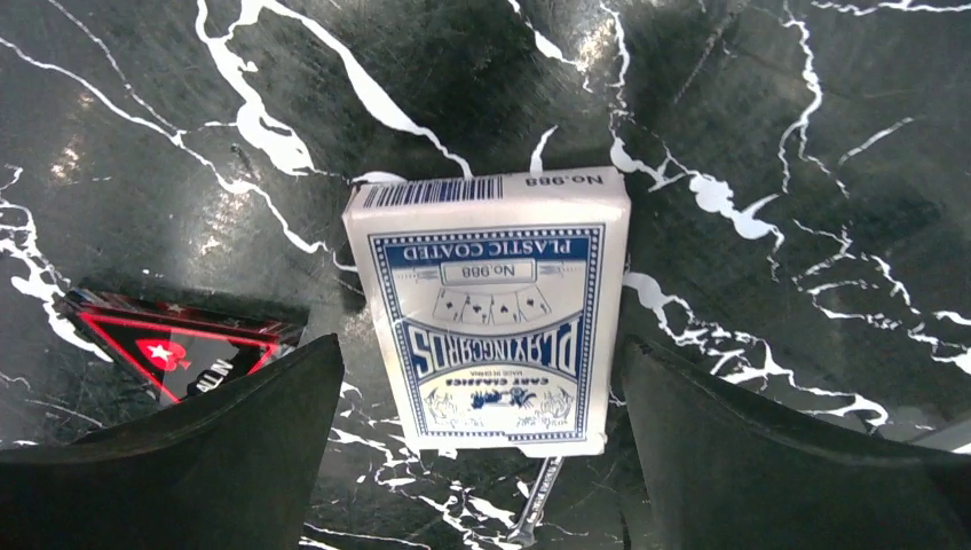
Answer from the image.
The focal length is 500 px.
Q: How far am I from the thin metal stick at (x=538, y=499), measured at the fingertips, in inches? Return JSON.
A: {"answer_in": 4.4}
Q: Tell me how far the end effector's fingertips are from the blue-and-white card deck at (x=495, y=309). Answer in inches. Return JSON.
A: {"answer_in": 0.9}
